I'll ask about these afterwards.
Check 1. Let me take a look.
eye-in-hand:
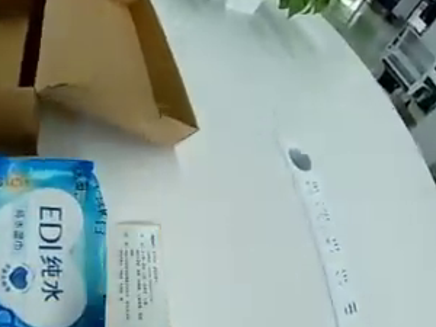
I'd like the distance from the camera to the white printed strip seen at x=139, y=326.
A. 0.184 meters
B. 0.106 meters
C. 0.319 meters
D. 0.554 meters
B.
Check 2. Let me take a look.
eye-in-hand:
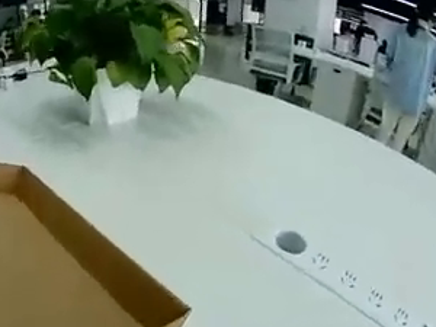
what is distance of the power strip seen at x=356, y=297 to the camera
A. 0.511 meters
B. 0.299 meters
B.
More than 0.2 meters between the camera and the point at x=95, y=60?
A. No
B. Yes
B.
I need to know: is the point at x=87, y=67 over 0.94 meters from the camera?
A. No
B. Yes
A.
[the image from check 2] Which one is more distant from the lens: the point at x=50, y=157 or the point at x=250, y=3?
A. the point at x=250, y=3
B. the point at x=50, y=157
A.
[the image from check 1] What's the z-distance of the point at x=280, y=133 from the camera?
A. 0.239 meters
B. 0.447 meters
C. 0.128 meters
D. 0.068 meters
B.
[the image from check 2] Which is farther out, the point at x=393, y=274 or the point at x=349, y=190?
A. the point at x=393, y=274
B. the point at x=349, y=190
B.
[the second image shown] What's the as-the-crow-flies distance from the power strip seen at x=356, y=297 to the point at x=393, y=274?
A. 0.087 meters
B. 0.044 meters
A.
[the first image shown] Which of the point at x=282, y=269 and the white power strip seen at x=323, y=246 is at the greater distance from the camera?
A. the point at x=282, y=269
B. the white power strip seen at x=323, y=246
B.
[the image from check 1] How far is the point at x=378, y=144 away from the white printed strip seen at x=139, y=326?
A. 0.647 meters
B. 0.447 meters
A.
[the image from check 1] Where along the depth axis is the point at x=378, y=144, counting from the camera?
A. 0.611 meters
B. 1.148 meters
A.
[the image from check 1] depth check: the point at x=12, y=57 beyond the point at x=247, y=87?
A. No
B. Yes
A.
